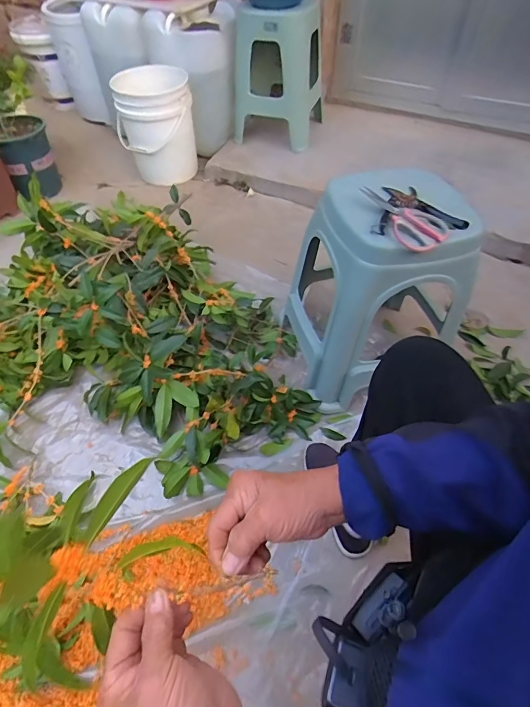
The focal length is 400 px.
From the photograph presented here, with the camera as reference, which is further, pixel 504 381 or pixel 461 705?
pixel 504 381

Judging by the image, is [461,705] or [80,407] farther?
[80,407]

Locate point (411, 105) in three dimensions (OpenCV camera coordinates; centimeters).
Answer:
(79.4, -134.6, 219.7)

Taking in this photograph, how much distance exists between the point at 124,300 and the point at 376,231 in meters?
0.746

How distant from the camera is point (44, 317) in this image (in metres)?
1.146

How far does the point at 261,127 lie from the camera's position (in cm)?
205.3

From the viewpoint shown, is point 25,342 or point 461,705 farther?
point 25,342

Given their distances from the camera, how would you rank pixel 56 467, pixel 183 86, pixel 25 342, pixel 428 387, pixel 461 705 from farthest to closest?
1. pixel 183 86
2. pixel 25 342
3. pixel 56 467
4. pixel 428 387
5. pixel 461 705

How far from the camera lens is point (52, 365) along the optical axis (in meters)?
1.106

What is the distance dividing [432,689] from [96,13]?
2.651m

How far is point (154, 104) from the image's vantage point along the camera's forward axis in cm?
171.6

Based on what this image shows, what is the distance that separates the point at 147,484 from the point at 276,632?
420 mm

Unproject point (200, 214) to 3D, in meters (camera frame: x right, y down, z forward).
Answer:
(-0.279, -0.605, 1.762)

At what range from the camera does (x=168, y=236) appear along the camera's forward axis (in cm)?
131.3

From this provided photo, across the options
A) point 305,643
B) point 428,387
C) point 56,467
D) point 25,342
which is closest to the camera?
point 428,387

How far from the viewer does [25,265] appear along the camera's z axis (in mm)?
1255

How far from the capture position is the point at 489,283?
144.3 cm

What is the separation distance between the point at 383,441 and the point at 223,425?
2.109ft

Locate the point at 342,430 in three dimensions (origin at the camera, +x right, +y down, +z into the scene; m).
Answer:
(0.199, 0.197, 1.034)

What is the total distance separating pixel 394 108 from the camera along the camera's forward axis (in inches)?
88.09

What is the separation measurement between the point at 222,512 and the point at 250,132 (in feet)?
7.056

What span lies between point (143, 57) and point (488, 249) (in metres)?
1.819

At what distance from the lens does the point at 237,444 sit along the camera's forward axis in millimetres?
1020
